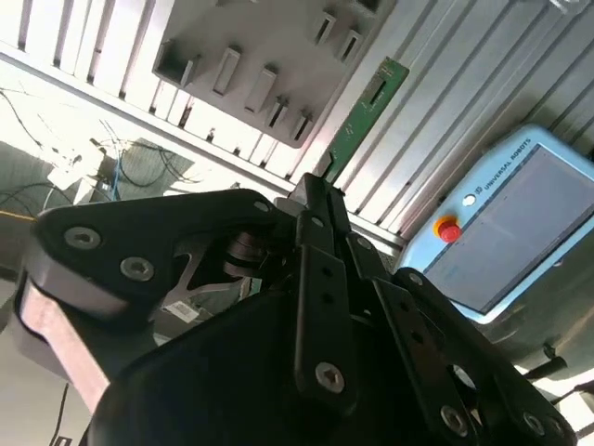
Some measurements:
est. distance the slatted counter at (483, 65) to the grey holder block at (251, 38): 28.4 cm
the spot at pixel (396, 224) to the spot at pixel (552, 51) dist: 29.2 cm
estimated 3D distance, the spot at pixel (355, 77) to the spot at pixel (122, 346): 44.8 cm
